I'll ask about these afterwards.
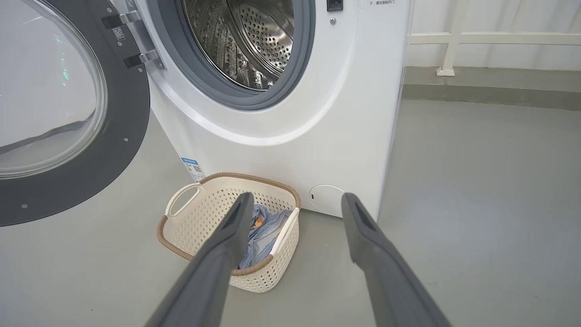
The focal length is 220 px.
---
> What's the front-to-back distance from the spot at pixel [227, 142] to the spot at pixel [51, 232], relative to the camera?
0.161 m
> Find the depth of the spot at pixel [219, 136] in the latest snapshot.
0.516 m
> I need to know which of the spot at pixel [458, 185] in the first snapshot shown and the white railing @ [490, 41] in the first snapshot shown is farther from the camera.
the white railing @ [490, 41] in the first snapshot shown
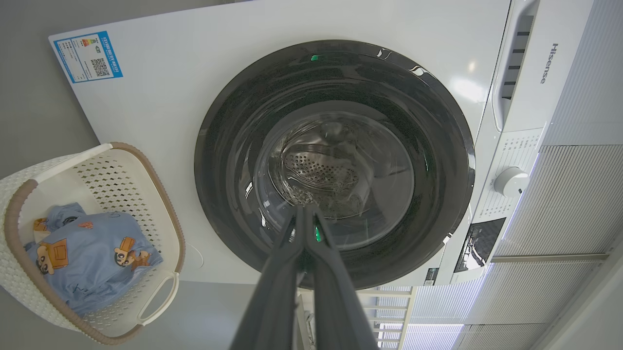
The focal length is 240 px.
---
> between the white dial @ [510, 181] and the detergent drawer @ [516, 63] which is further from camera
the white dial
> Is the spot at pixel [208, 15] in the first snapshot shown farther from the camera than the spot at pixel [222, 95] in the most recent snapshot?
yep
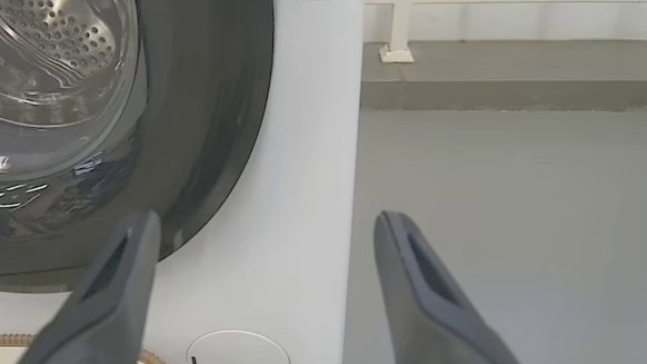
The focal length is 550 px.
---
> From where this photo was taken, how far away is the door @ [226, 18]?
0.311 m
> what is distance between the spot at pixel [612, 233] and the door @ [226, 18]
0.752 m
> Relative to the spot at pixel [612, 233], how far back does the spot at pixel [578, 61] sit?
0.362 m
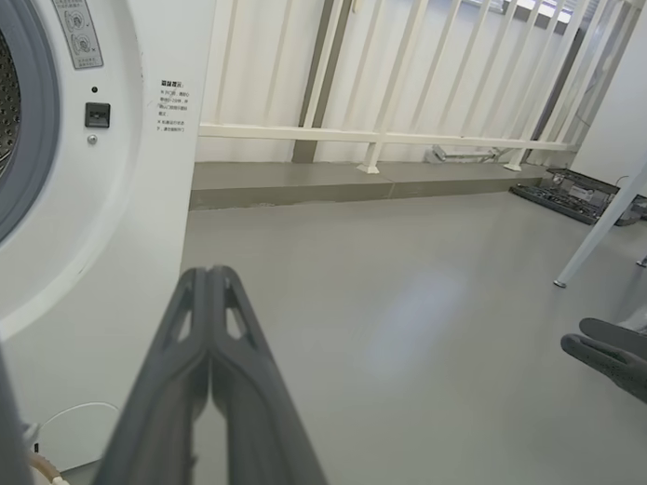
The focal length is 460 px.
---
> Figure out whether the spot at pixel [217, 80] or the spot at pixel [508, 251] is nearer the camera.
the spot at pixel [217, 80]
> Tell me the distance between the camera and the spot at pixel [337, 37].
1.323 m
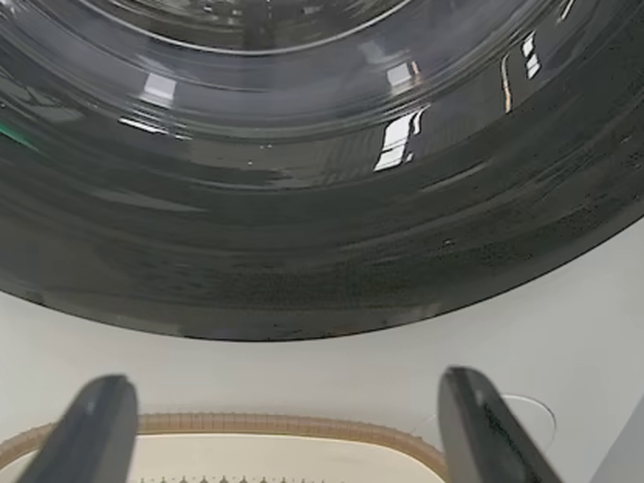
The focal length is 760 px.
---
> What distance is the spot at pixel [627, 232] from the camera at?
0.405 m
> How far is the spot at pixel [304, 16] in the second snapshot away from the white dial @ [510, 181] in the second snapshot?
0.412 m
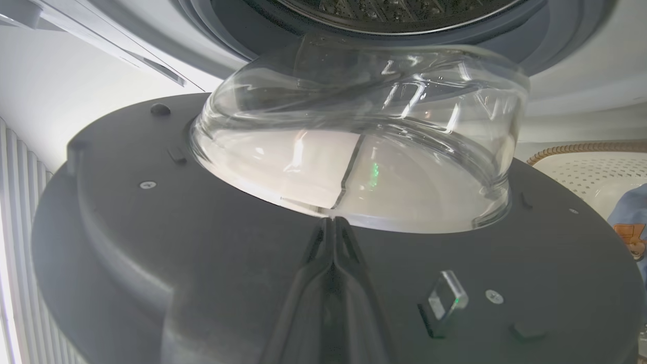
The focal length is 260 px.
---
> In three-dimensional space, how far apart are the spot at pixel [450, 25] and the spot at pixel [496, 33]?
0.072 m
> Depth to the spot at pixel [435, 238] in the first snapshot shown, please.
0.475 m
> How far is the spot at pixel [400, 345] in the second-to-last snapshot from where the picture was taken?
0.443 m
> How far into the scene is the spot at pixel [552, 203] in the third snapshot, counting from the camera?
0.936 m
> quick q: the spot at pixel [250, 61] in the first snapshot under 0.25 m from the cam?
nope
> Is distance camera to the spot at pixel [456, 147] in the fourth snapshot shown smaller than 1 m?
nope
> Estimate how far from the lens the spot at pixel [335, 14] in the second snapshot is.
0.291 m
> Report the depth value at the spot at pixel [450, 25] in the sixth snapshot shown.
0.334 m
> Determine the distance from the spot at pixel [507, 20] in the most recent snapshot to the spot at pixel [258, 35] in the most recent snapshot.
0.271 m
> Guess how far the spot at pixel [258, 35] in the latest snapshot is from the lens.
0.267 m
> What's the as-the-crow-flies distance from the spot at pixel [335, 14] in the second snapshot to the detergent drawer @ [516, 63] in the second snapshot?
0.253 m
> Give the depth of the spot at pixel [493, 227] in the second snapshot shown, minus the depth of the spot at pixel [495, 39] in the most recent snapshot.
0.201 m
